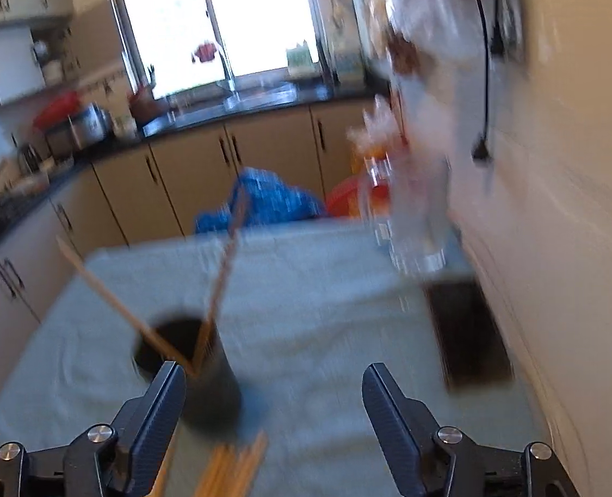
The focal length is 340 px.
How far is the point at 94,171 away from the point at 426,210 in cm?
160.9

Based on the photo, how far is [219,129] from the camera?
1345 mm

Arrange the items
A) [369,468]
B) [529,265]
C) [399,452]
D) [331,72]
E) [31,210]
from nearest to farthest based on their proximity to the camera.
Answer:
[399,452]
[369,468]
[529,265]
[31,210]
[331,72]

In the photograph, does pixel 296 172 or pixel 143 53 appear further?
pixel 143 53

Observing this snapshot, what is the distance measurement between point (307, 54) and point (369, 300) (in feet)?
5.56

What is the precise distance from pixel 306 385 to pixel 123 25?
87.22 inches

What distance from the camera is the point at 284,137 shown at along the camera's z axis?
1.37 m

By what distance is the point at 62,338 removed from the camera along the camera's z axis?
41.9 cm

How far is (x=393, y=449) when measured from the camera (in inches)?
3.14

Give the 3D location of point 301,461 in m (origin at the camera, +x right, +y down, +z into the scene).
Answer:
(-0.001, 0.190, 0.257)

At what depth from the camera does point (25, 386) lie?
33.6 centimetres

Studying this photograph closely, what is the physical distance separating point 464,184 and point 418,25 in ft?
1.23

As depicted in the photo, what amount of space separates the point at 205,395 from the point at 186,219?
1.46m

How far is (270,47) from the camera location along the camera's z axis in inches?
66.17

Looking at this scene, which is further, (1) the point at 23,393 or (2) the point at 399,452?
(1) the point at 23,393

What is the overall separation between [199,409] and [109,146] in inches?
62.99

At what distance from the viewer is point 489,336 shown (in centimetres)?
32.9

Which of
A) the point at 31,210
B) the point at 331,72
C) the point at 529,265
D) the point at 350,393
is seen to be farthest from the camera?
the point at 331,72

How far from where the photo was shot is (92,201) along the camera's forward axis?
139.4 cm

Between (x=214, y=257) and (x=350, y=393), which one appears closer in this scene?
(x=350, y=393)

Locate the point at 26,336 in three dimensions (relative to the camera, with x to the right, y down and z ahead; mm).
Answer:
(-1024, 301, 879)

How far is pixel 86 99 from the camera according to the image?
5.412ft

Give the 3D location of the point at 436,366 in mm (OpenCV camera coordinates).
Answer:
(142, 122, 323)
